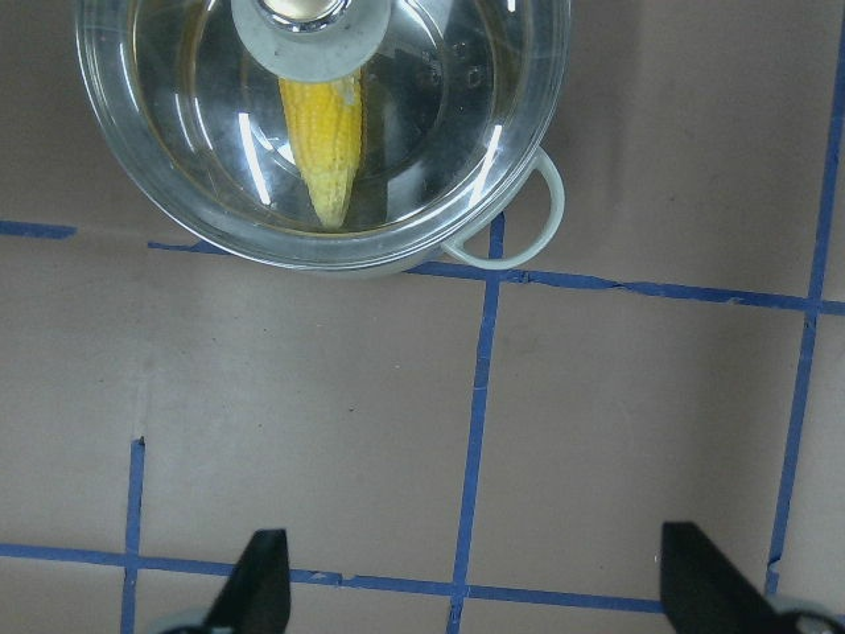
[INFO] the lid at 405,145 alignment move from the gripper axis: left by 25 millimeters, then up by 142 millimeters
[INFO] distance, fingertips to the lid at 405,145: 298 millimeters
